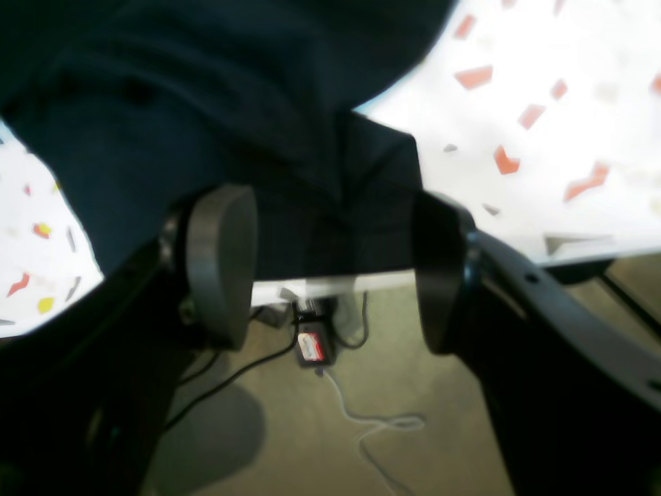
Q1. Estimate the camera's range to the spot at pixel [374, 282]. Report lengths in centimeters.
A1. 17.8cm.

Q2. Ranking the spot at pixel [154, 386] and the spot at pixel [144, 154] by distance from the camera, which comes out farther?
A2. The spot at pixel [144, 154].

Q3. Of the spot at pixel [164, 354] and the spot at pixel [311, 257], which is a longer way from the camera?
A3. The spot at pixel [311, 257].

